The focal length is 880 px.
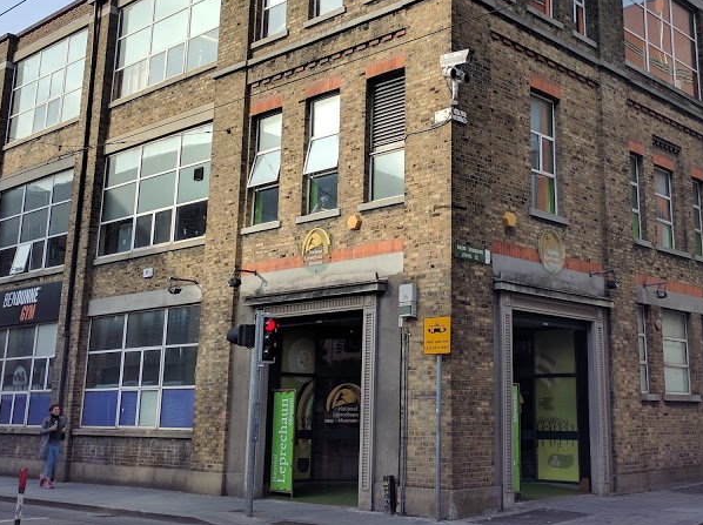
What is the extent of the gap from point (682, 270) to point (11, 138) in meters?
19.3

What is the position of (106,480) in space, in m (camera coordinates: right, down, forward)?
(-5.31, 4.74, 20.18)

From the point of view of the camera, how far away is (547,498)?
15.7m

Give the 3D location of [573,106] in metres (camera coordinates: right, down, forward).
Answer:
(4.42, -3.11, 17.04)

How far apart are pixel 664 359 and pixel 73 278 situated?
14.1 meters

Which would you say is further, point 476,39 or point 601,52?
point 601,52

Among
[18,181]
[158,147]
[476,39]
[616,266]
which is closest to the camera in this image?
[476,39]

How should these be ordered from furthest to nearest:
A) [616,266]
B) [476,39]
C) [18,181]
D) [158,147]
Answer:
[18,181], [158,147], [616,266], [476,39]

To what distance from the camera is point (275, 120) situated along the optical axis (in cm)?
1788

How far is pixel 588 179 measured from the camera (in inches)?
673

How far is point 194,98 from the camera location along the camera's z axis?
19993mm

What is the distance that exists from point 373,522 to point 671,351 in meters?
9.23

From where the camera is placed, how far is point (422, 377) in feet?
45.2

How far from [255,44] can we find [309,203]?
3925 mm

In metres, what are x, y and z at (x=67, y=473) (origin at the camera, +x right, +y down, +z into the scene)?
(-6.44, 4.79, 21.16)

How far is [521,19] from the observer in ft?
51.8

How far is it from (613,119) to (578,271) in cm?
377

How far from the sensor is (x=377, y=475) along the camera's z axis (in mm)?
14304

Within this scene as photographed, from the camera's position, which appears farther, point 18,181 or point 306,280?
point 18,181

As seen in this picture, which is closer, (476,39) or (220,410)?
(476,39)

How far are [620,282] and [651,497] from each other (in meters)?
4.13

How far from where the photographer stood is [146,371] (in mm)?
20022

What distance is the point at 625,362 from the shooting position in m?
17.2
